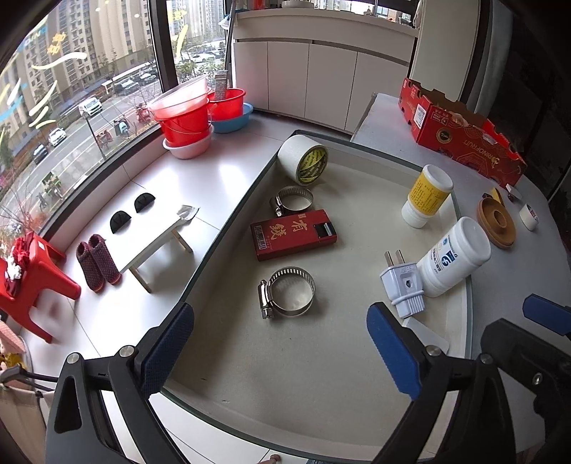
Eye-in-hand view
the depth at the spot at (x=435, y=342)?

128 mm

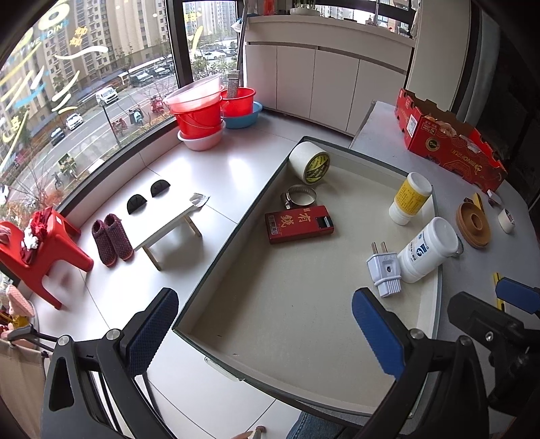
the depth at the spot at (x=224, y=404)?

498 mm

